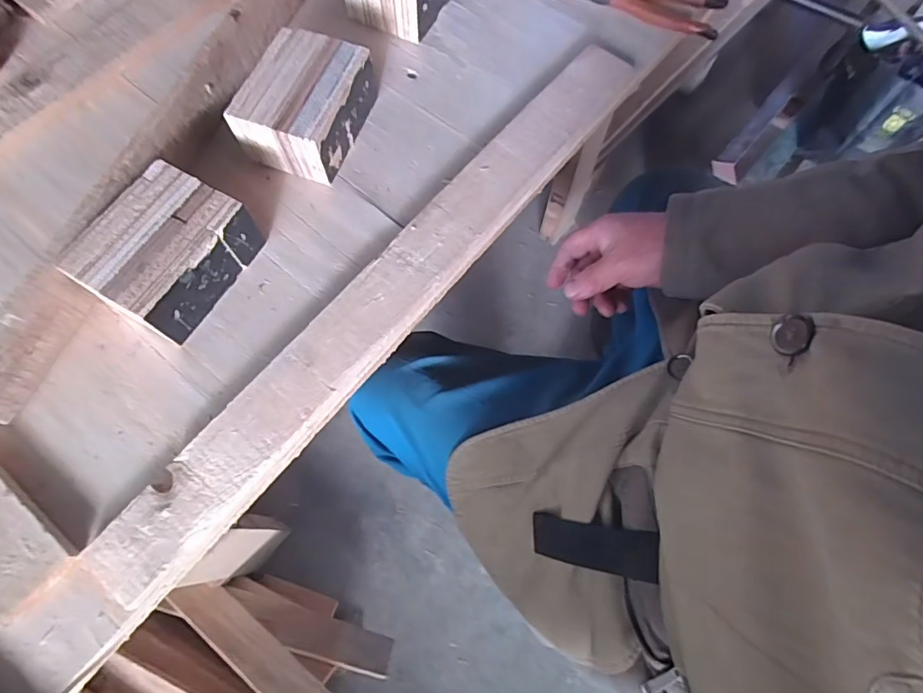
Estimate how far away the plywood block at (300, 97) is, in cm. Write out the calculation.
Endpoints: (334, 38), (269, 167)
True size ≈ 13.9 cm
Size in the image = √((334 - 269)² + (167 - 38)²) = 144 px
Focal length ≈ 510 px
Depth = focal length × true size / size in the image = 510 × 13.9 / 144 = 49.2 cm
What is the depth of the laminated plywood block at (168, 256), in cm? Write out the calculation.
Endpoints: (215, 188), (118, 303)
True size ≈ 12.7 cm
Size in the image = √((215 - 118)² + (303 - 188)²) = 150 px
Depth = focal length × true size / size in the image = 510 × 12.7 / 150 = 43.2 cm
